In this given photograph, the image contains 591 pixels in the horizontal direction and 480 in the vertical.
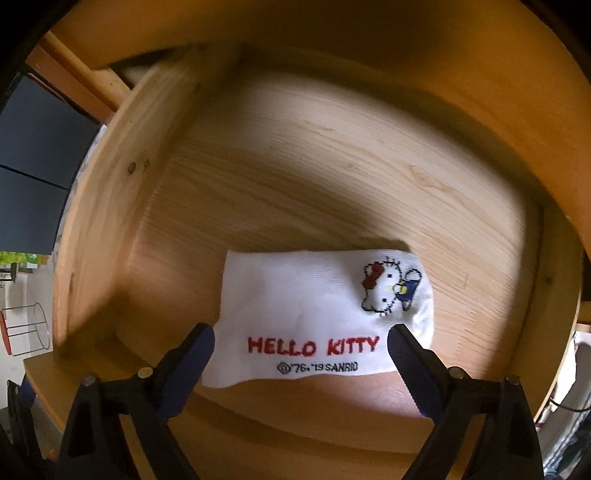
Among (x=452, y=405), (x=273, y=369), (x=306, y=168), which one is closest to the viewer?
(x=452, y=405)

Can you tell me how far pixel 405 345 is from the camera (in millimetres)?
87

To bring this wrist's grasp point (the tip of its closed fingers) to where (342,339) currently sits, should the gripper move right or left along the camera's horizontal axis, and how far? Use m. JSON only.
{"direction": "right", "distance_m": 0.024}

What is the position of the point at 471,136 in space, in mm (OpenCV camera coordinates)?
(148, -106, 131)

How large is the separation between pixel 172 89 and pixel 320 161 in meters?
0.12

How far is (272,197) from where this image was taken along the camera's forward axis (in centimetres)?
14.2

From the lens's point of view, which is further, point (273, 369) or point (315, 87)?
point (315, 87)

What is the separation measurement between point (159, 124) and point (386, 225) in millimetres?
169

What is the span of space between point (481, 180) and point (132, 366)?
325 millimetres

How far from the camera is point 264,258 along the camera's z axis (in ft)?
0.40

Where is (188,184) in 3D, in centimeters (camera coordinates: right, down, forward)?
(-8.0, -5.4, 14.3)

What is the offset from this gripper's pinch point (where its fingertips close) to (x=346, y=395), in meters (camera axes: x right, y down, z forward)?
(0.032, 0.058, 0.007)

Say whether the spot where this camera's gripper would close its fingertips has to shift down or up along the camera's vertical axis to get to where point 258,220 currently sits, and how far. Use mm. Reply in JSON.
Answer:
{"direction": "up", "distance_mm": 61}

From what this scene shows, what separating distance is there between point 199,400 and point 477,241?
0.25 m

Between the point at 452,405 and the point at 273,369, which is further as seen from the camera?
the point at 273,369

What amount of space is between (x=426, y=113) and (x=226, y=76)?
0.17 meters

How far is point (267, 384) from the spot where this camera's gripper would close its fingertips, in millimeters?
54

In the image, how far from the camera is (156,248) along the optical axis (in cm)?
14.2

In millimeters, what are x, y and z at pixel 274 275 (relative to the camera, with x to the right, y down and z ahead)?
(-14, 8, 122)

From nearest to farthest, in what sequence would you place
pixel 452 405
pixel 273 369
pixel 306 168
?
1. pixel 452 405
2. pixel 273 369
3. pixel 306 168

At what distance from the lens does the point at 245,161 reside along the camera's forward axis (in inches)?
5.63

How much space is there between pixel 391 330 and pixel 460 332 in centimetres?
8.5

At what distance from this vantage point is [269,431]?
13.6cm

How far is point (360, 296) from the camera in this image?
12.9 cm

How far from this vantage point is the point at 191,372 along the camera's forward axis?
0.08 metres

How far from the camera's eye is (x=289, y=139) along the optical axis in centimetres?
14.3

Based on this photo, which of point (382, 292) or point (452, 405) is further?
point (382, 292)
